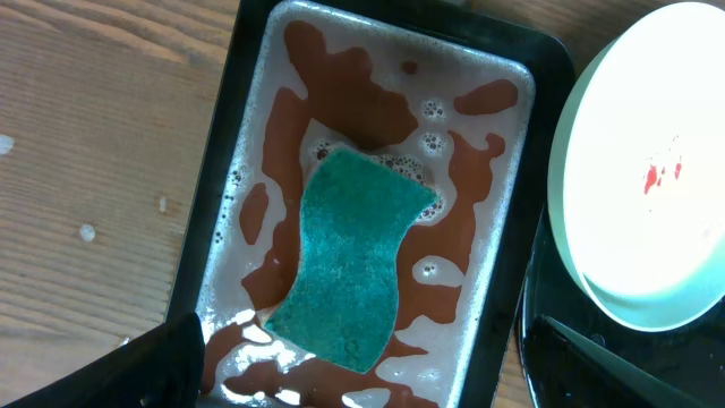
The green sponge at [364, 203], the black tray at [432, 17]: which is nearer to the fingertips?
the green sponge

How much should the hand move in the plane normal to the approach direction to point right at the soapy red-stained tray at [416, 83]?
32 millimeters to the right, 39 millimeters up

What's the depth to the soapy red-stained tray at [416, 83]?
about 234 millimeters

